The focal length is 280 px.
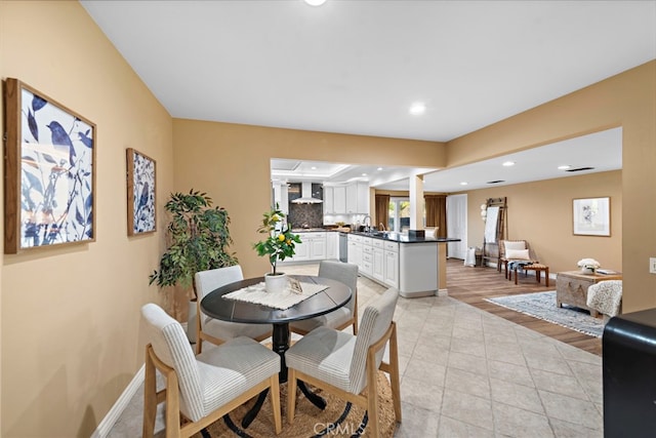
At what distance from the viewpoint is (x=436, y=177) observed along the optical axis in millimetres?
6250

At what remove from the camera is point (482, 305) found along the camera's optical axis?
4.25 m

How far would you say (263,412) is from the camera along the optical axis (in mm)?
1851

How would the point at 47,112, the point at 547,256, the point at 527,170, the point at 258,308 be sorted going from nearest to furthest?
1. the point at 47,112
2. the point at 258,308
3. the point at 527,170
4. the point at 547,256

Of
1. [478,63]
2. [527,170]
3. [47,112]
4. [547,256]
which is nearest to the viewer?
[47,112]

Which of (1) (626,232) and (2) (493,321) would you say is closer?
(1) (626,232)

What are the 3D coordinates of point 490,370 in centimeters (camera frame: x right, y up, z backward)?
(138, -129, -239)

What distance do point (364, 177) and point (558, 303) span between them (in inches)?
174

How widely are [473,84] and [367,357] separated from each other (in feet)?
7.81

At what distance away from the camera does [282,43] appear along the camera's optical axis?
186 cm

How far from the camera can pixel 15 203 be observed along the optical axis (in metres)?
1.06

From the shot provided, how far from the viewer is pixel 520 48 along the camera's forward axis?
191 centimetres

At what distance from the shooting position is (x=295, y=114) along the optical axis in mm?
3166

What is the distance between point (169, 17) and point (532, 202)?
800cm

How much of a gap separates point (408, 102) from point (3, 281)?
3.04 metres

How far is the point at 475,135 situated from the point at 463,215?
5914 millimetres

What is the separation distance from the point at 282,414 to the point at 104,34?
8.71ft

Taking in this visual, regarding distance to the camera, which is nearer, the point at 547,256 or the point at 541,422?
the point at 541,422

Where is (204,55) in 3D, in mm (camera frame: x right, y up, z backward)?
(-882, 1164, -2004)

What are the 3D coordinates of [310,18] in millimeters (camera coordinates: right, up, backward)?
(-104, 1160, -1628)

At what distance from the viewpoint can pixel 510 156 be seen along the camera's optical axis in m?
4.13

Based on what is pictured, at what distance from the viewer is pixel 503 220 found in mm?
7602

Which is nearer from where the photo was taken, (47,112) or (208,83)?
(47,112)
